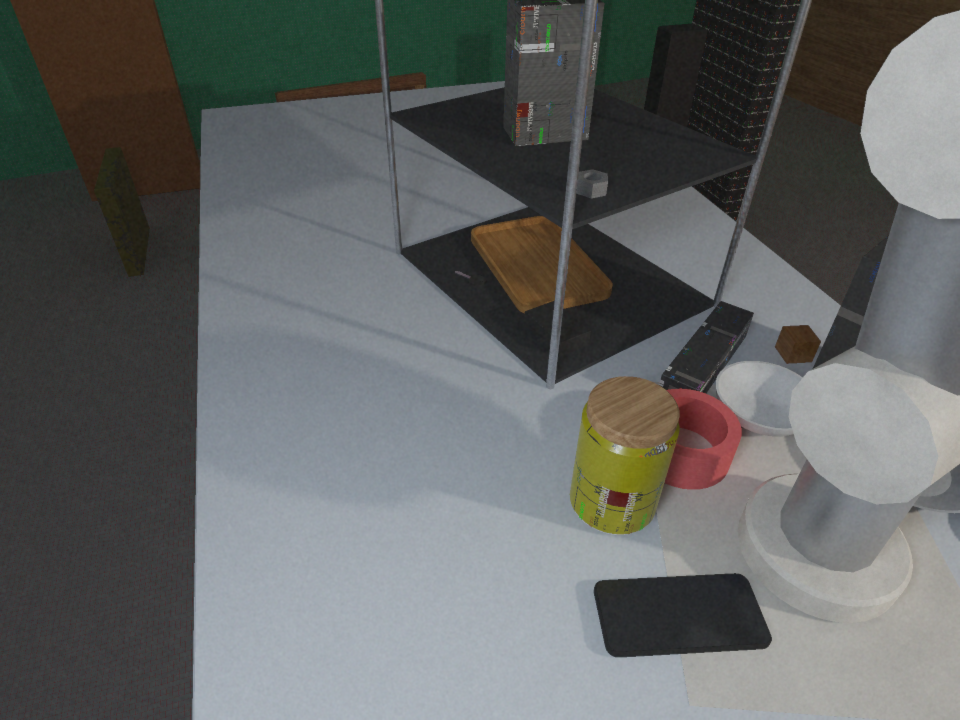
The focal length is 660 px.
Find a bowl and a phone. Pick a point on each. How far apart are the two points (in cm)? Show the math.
Bowl: at (758, 395), depth ≈ 79.0 cm
Phone: at (680, 615), depth ≈ 57.0 cm
Gap in the image plane ≈ 24.1 cm
Depth gap = 79.0 − 57.0 = 22.0 cm
Total distance = √(gap in the image plane² + depth gap²) = √(24.1² + 22.0²) = 32.6 cm
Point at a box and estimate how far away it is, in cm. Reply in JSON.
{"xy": [570, 328], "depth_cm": 84.6}
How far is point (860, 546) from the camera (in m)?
0.550
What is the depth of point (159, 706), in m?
1.362
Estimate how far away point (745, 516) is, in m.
0.622
